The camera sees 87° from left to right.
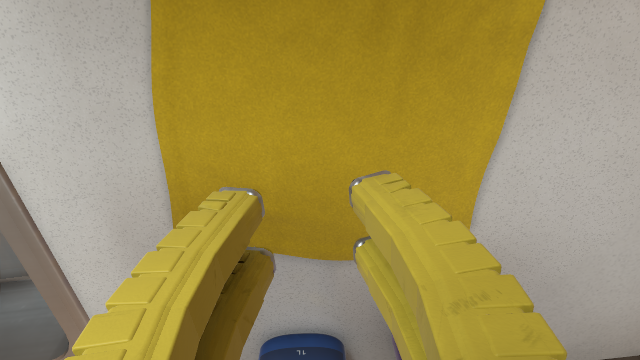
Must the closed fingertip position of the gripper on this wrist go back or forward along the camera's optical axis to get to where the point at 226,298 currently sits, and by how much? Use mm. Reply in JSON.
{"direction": "back", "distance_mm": 21}

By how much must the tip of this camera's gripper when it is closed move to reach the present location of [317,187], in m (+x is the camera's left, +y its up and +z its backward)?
(-0.002, 0.014, -0.198)

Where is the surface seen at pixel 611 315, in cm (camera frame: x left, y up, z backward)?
(-38.1, -17.7, -44.1)

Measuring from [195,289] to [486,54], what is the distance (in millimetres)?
304

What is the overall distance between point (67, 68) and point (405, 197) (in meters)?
0.319

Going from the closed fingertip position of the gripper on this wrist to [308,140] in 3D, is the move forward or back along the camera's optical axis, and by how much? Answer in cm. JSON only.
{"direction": "forward", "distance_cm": 17.7}

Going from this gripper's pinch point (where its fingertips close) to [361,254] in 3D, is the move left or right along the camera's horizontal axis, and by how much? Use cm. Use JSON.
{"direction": "right", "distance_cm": 2.2}

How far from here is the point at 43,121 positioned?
31.0 centimetres

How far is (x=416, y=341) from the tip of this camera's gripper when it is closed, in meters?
0.061

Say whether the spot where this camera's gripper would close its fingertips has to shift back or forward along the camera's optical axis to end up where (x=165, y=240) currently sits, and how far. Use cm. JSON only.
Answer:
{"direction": "back", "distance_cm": 3.7}

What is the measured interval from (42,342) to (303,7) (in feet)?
1.838

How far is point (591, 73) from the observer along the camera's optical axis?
1.007 feet

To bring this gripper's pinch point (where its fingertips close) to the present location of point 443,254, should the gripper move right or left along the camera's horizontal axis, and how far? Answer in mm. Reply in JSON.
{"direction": "right", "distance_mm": 37}

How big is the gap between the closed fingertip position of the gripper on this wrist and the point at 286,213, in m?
0.212

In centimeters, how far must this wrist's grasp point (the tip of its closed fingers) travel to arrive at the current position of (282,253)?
24.1

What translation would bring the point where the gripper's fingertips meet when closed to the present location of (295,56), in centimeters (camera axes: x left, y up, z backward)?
(1.7, 12.8, -14.4)

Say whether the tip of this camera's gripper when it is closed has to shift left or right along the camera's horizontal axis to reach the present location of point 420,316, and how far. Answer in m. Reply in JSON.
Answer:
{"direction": "right", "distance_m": 0.028}

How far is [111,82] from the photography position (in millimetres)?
297

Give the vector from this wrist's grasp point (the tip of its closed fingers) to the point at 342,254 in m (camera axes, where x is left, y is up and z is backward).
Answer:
(-0.029, -0.062, -0.233)

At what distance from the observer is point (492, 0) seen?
27.5 cm
